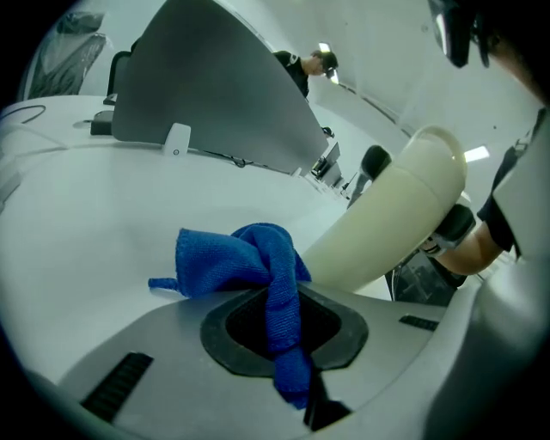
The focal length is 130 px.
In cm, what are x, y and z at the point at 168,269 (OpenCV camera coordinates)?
(-9.3, 4.4, 8.8)

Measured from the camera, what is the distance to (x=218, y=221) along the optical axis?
16.3 centimetres

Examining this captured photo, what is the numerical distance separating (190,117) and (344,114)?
177.10 inches

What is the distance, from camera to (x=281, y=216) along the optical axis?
27.2cm

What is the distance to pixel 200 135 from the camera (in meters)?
0.210

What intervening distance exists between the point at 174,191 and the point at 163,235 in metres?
0.074

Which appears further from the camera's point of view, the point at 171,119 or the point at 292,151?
the point at 292,151

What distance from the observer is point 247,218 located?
20.3cm

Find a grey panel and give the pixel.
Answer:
(216, 95)

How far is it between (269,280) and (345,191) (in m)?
1.939

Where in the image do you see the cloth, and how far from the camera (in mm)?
[259, 271], 80 mm

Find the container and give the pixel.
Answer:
[395,216]

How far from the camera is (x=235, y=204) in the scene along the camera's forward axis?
0.210 meters

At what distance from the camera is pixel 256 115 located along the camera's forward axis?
258 millimetres

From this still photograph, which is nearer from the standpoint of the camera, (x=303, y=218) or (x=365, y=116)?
(x=303, y=218)

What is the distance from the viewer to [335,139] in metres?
3.232

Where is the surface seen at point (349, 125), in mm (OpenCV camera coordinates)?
(2061, -2663, 2972)

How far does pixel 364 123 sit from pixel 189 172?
4.509 metres

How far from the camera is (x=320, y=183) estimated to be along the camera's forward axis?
107.1 cm

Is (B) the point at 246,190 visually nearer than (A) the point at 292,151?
Yes
